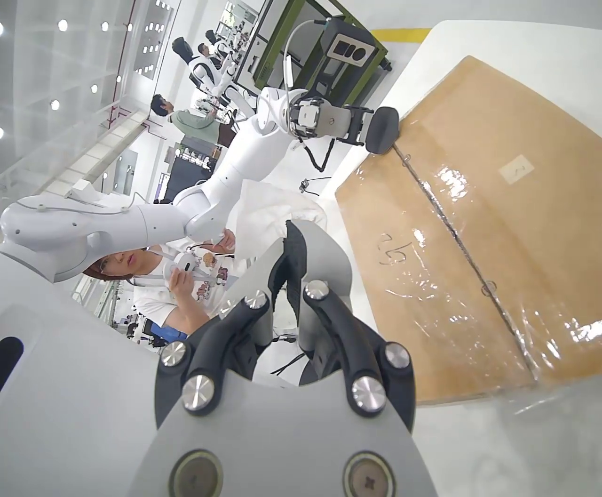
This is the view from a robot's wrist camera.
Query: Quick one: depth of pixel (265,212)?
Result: 171 mm
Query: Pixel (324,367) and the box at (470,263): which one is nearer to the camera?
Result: pixel (324,367)
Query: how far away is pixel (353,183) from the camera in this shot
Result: 359 mm
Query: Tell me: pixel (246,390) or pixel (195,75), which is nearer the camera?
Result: pixel (246,390)
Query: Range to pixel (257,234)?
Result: 170 mm
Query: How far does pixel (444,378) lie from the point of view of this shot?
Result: 183 mm
